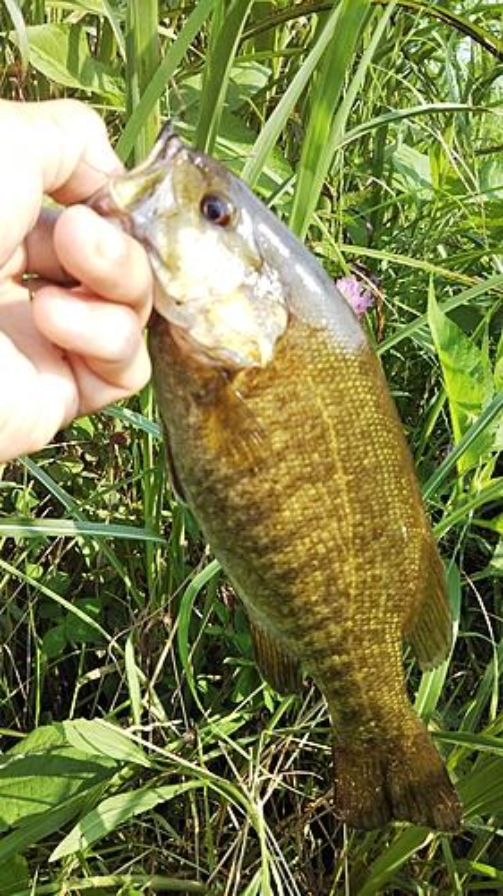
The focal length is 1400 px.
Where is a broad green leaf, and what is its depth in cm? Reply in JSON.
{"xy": [464, 382], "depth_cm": 56.2}
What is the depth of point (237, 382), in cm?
47.6
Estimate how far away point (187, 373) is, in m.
0.474
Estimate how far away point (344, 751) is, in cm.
55.6
